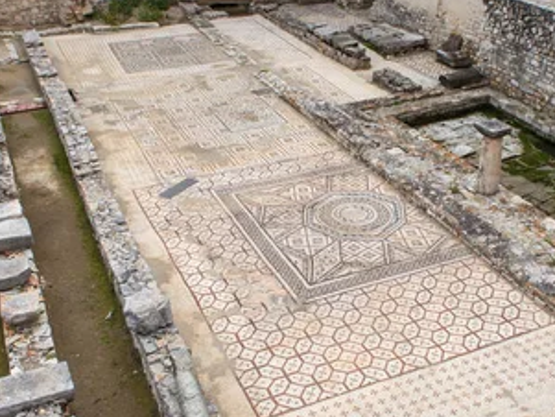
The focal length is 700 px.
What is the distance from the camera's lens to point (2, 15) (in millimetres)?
17116

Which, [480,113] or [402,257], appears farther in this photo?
[480,113]

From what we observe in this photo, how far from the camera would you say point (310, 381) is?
248 inches

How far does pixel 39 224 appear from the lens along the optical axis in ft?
28.9

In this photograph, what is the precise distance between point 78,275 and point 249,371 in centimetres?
250

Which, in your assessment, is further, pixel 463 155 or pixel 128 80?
pixel 128 80

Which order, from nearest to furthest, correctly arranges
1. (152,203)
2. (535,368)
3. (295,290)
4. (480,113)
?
(535,368), (295,290), (152,203), (480,113)

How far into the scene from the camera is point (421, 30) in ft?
49.3

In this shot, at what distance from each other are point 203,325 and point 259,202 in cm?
253

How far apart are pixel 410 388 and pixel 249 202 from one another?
378cm

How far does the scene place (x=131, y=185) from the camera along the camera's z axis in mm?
9675

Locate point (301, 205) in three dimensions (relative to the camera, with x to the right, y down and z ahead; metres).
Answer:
(0.32, -0.04, 9.07)

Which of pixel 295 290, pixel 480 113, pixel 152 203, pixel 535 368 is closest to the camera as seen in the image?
pixel 535 368

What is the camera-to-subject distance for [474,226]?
26.6ft

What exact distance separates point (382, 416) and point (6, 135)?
311 inches

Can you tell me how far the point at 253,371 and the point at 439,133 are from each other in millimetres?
6181

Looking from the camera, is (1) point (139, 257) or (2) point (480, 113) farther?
(2) point (480, 113)

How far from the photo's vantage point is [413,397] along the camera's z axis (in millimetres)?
6042

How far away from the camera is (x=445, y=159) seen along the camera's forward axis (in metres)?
9.93

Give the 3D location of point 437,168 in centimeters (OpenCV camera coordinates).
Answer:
(221, -55, 958)

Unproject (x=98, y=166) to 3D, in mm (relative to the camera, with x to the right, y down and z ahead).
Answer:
(-2410, -564, 9646)

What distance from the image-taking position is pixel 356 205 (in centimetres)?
903

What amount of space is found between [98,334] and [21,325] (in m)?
0.73
